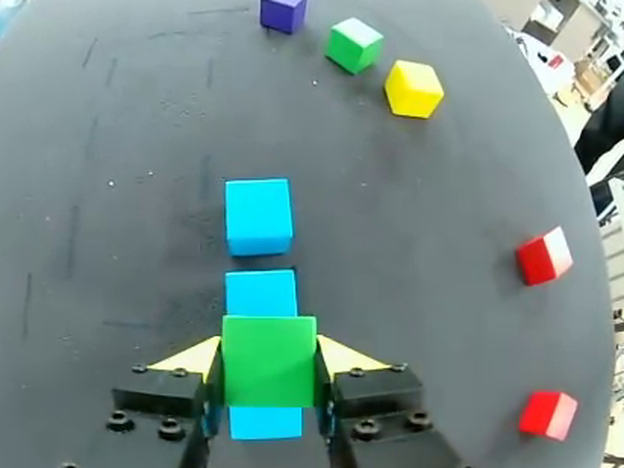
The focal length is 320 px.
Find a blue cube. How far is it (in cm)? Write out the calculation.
Position in the image: (258, 205)
Edge pixels: (225, 218), (290, 216)
Size in pixels = sqrt((290 - 225)^2 + (218 - 216)^2) = 65 px
Actual size: about 3.0 cm
Distance from the camera = focal length * actual size / size in pixels = 320 * 3.0 / 65 = 14.8 cm
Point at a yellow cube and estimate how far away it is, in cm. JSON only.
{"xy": [412, 85], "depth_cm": 18.7}
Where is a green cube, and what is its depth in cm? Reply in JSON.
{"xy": [268, 350], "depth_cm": 9.6}
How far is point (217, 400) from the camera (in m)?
0.085
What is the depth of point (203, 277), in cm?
16.7
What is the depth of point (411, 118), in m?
0.213
